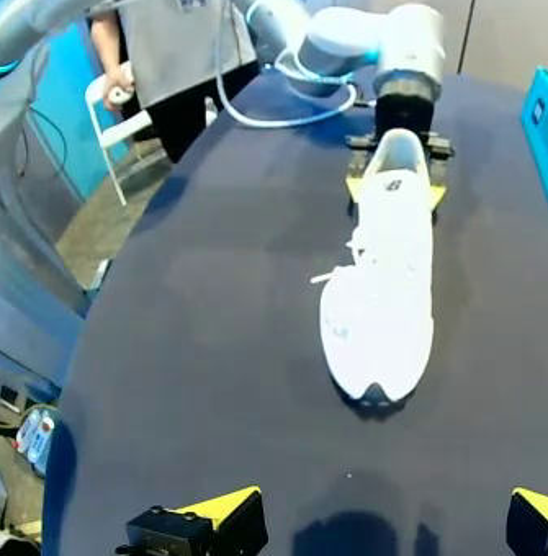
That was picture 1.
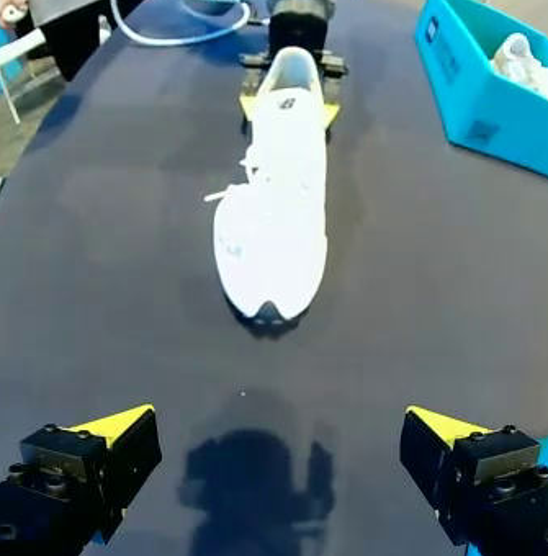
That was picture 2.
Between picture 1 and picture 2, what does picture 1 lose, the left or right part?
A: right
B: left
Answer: A
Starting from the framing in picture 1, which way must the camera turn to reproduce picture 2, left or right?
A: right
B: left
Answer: A
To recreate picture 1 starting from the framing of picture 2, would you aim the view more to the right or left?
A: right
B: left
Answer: B
